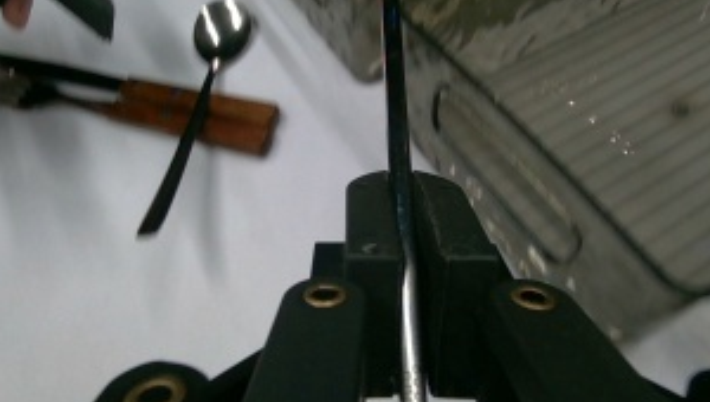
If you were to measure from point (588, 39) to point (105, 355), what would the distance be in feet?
0.989

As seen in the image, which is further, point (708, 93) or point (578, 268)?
point (708, 93)

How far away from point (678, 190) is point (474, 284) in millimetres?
217

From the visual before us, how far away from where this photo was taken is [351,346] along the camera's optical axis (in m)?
0.060

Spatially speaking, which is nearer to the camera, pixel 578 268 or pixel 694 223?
pixel 578 268

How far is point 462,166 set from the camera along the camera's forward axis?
8.84 inches

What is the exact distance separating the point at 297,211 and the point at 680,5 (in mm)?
263

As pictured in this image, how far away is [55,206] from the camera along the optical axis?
10.36 inches

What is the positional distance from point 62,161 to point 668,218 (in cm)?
30.7

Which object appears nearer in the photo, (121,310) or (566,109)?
(121,310)

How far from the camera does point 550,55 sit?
11.50 inches

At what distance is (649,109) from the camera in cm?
26.8

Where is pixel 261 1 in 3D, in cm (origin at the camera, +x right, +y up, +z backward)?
(-6.3, 13.4, -33.8)

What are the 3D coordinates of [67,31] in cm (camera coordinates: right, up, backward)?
(-19.3, 11.4, -33.5)

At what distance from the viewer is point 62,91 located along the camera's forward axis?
0.996 ft

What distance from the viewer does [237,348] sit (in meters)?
0.218

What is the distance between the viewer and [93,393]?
0.213 metres

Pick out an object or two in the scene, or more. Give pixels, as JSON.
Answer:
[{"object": "thin metal utensil handle", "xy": [391, 34]}]
